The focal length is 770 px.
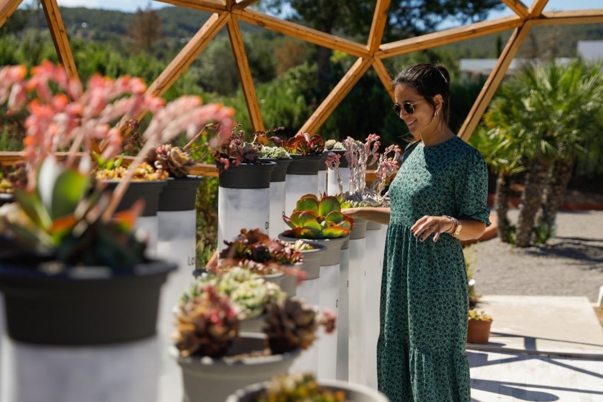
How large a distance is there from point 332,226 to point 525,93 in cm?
1152

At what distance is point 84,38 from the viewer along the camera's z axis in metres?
48.6

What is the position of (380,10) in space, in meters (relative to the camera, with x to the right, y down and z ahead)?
(0.64, -1.54, 6.21)

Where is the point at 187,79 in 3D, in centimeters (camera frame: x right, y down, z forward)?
(-300, -319, 2017)

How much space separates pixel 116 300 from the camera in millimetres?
954

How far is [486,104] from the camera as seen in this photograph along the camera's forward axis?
256 inches

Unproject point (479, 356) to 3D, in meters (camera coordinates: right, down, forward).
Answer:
(1.27, 1.11, 5.50)

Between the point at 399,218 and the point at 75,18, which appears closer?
the point at 399,218

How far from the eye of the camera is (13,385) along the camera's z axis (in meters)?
0.99

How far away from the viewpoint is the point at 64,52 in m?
4.70

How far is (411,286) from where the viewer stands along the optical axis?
2.93m

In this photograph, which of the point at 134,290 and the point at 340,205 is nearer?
the point at 134,290

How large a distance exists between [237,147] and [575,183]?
20992 mm

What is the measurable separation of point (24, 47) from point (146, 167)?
1550cm

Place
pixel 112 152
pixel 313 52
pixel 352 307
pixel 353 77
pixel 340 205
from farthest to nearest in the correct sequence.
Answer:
pixel 313 52
pixel 353 77
pixel 352 307
pixel 340 205
pixel 112 152

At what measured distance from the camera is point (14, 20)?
3097cm

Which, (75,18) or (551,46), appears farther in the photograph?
(75,18)

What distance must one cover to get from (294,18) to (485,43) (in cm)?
4569

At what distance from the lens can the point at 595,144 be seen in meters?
16.2

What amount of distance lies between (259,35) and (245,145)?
4466cm

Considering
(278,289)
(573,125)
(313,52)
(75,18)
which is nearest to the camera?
(278,289)

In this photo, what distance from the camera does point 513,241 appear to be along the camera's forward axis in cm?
1484

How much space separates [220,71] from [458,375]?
1242 inches
